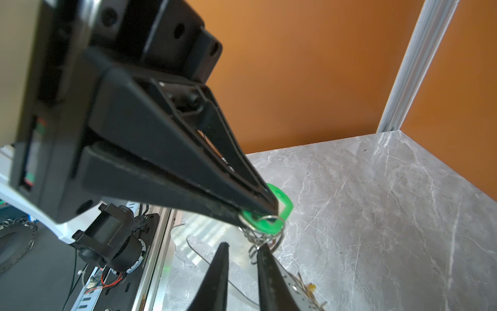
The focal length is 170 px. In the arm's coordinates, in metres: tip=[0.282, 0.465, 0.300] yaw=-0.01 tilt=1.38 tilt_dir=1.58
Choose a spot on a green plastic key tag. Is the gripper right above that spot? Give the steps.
Green plastic key tag: pixel (265, 225)
Where the gripper would land: (240, 249)
Offset right in the picture ≈ 0.013 m
Offset up in the picture ≈ -0.003 m
Picture right, in the arm's axes = (cos(yaw), sin(yaw)) = (cos(-0.01), sin(-0.01)) = (1.000, -0.010)
Picture up, in the arm's axes = (-sin(yaw), cos(yaw)) = (0.010, 1.000)
Move = offset right × picture right + offset up × picture up = 0.013 × (1.000, -0.010) + (-0.003) × (0.010, 1.000) = (0.013, -0.003) m
Target = tip + move = (0.282, 0.465) + (0.013, -0.003) = (0.295, 0.462) m
Length of the move = √(0.013² + (-0.003)²) = 0.013 m
Lined up (within 0.02 m)? 0.013 < 0.02, so yes
